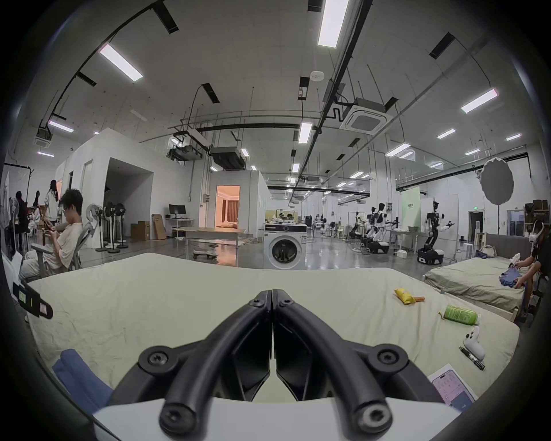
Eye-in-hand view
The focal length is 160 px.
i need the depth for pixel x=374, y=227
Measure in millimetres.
I'd estimate 4699mm.
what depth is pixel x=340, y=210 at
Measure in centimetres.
Pixel x=340, y=210 sits about 830.0cm away.
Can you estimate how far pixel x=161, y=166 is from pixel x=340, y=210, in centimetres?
Best guess: 852.0cm.
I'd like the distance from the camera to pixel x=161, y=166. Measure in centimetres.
I'd estimate 480.4cm.
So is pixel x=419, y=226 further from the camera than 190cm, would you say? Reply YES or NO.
YES.
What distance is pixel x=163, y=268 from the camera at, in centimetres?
It's roughly 84.5cm from the lens.
